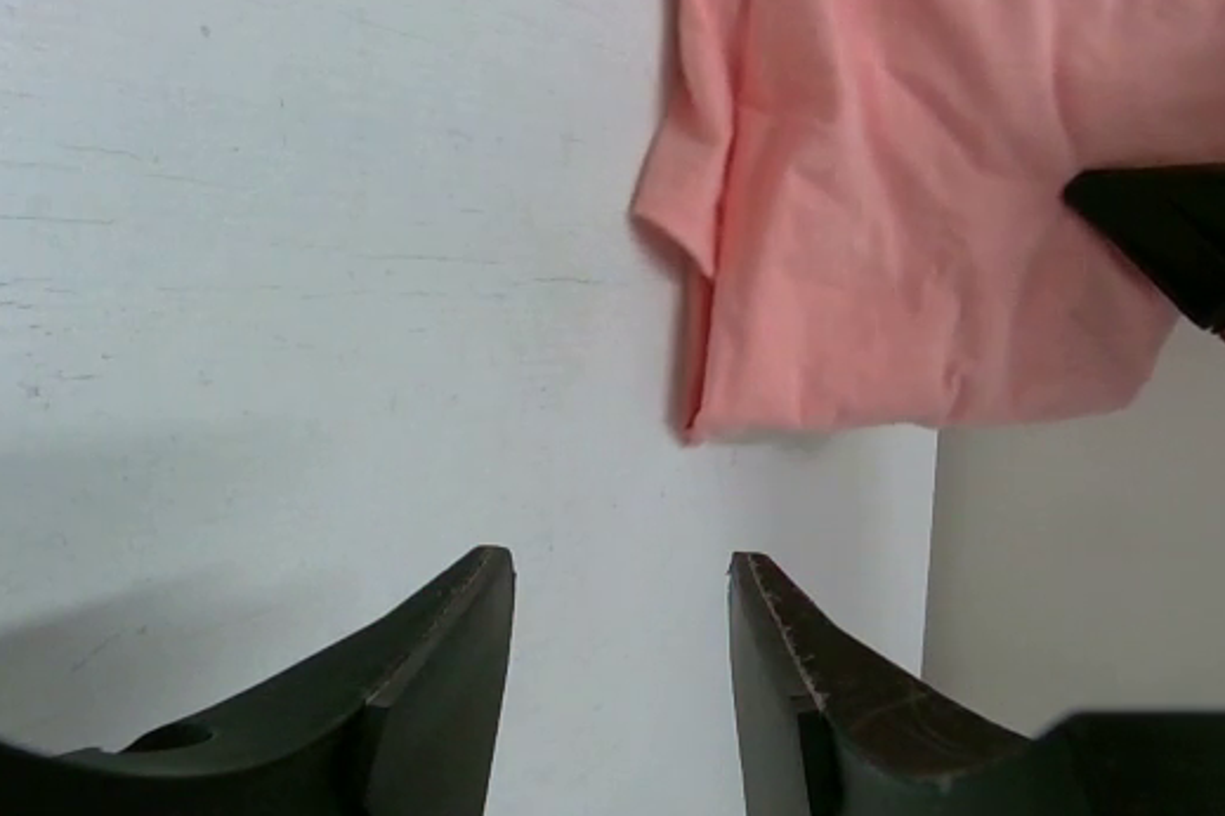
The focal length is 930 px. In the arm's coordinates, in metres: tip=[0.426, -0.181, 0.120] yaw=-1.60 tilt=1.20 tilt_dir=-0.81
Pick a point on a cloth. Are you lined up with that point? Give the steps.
Cloth: pixel (907, 62)
Going straight down, the gripper lands at: (200, 505)
Error right in the image ≈ 0.266 m
Error up in the image ≈ 0.142 m
Image right, in the arm's axes = (cos(yaw), sin(yaw)) = (cos(-1.60), sin(-1.60)) = (-0.029, -1.000)
Image up, in the arm's axes = (-sin(yaw), cos(yaw)) = (1.000, -0.029)
Move = error right * image right + error up * image up = 0.266 * (-0.029, -1.000) + 0.142 * (1.000, -0.029) = (0.134, -0.270) m
Target = tip + move = (0.426, -0.181) + (0.134, -0.270) = (0.560, -0.451) m
Length of the move = sqrt(0.134^2 + (-0.270)^2) = 0.301 m
Lined up (within 0.02 m)? 0.301 >= 0.02, so no
